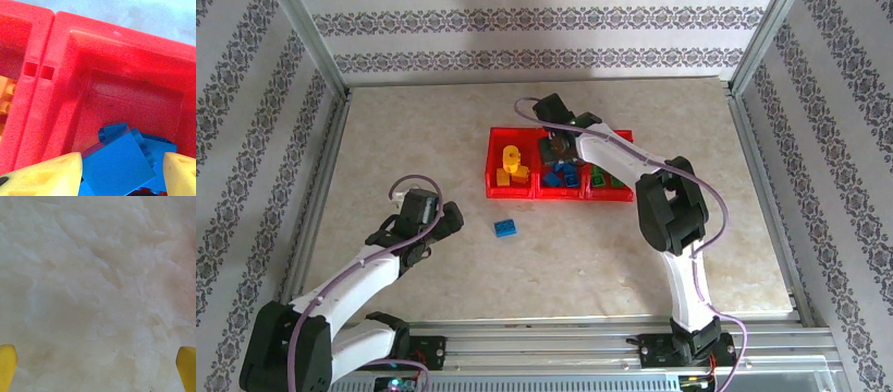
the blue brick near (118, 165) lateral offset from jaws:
0.3 cm left.
